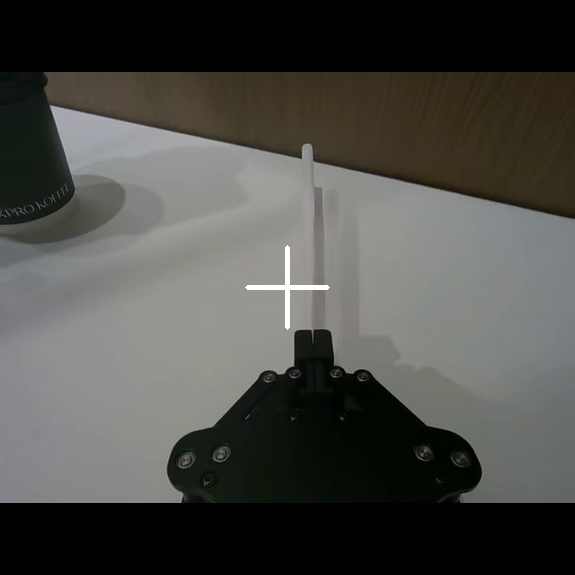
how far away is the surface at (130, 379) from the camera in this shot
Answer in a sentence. The surface at (130, 379) is at a depth of 18.5 cm.
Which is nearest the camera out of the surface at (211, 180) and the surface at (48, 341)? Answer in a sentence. Of the surface at (211, 180) and the surface at (48, 341), the lower depth value goes to the surface at (48, 341).
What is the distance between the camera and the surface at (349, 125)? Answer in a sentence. The depth of the surface at (349, 125) is 30.7 cm.
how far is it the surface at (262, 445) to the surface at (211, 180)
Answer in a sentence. A string stretched from the surface at (262, 445) to the surface at (211, 180) would measure 25.7 cm.
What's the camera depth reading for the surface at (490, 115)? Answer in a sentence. From where the picture was taken, the surface at (490, 115) is about 26.4 cm away.
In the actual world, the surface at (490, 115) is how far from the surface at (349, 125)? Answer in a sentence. The surface at (490, 115) and the surface at (349, 125) sit about 11.0 cm from each other.
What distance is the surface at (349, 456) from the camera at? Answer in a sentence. The surface at (349, 456) has a depth from the camera of 10.6 cm.
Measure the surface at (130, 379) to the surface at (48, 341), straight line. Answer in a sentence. As the crow flies, the surface at (130, 379) to the surface at (48, 341) is 5.6 cm.
